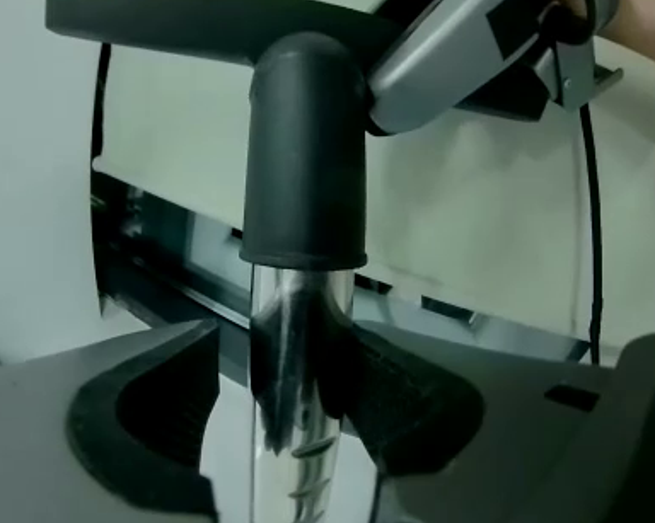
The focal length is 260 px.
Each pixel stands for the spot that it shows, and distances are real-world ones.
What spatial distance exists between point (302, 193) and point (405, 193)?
0.147 m

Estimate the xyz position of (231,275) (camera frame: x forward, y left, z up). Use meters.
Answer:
(0.576, 0.219, -0.037)

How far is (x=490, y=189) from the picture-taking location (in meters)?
0.184

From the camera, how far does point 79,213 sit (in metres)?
0.259

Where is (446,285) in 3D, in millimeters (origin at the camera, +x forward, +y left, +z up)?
(219, -99, -22)

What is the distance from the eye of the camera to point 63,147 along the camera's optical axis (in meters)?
0.195

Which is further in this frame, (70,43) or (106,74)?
(106,74)

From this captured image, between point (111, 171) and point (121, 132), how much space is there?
0.195ft

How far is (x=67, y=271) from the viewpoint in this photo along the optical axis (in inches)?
10.72

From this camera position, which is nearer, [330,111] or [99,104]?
[330,111]

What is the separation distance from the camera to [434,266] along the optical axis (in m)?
0.215

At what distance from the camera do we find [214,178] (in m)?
0.221

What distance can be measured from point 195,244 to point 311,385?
57.5 cm

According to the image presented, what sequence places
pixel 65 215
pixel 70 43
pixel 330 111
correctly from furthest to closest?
pixel 65 215 → pixel 70 43 → pixel 330 111

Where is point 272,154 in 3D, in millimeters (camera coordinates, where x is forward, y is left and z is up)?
(70, 16, 31)

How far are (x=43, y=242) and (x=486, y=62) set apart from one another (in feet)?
1.503

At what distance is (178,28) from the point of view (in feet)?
0.209

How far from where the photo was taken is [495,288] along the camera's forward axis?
21.2 cm

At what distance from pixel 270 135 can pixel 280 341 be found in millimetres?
64

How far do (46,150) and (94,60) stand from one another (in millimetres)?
133

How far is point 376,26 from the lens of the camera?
7.8 cm

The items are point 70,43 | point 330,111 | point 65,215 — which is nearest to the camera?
point 330,111

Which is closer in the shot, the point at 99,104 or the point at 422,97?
the point at 422,97
